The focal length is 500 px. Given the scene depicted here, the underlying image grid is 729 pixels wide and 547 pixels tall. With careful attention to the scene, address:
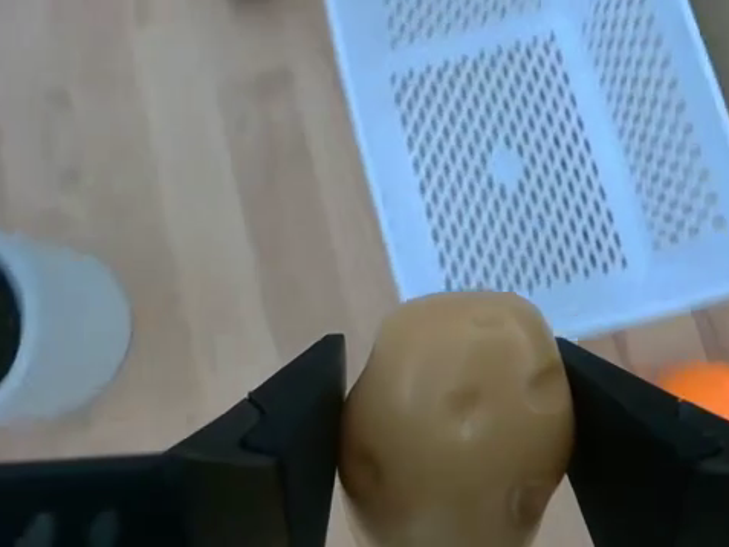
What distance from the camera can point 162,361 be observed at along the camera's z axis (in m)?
0.295

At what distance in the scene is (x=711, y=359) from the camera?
25.5cm

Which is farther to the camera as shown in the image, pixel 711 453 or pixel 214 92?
pixel 214 92

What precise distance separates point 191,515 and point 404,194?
25.2cm

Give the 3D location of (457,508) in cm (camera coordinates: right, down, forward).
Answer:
(1.6, 3.9, 8.1)

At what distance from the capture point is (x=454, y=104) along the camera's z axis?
0.287m

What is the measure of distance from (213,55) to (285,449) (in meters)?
0.304

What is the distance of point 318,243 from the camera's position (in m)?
0.292

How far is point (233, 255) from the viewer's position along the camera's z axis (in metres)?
0.297

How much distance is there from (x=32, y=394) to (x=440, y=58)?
275 mm

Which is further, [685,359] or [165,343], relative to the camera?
[165,343]

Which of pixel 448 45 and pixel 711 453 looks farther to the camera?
pixel 448 45

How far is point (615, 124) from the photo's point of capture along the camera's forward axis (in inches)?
10.29

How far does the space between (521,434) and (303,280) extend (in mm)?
219

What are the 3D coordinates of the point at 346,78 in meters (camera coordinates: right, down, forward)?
(-0.007, -0.083, 0.212)

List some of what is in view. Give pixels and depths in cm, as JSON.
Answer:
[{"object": "tan potato", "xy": [456, 399], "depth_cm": 8.2}]

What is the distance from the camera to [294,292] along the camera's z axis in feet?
0.952

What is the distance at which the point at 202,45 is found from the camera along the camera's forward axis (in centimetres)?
31.5
